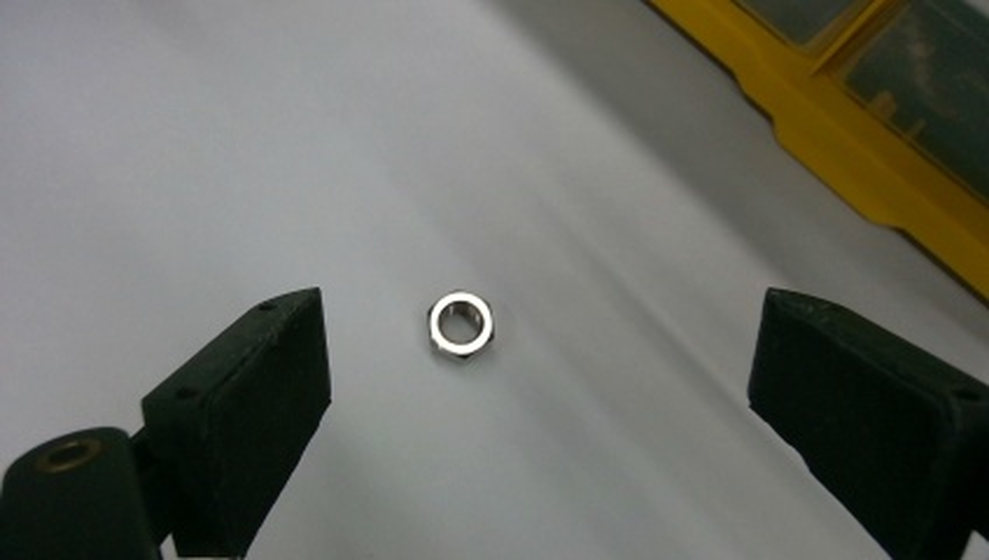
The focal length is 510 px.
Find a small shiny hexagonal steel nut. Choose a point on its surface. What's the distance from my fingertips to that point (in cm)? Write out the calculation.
Where the fingertips would meet: pixel (533, 309), depth ≈ 11.2 cm
Small shiny hexagonal steel nut: pixel (463, 304), depth ≈ 17.1 cm
Forward = object depth − fingertip depth = 17.1 − 11.2 = 5.9 cm
Right of the fingertips ≈ -1.9 cm
Down from the fingertips ≈ 0.2 cm
Straight-line distance = √(forward² + right² + down²) = √(5.9² + (-1.9)² + 0.2²) = 6.2 cm
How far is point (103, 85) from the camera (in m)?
0.20
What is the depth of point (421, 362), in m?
0.17
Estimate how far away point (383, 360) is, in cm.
17.0
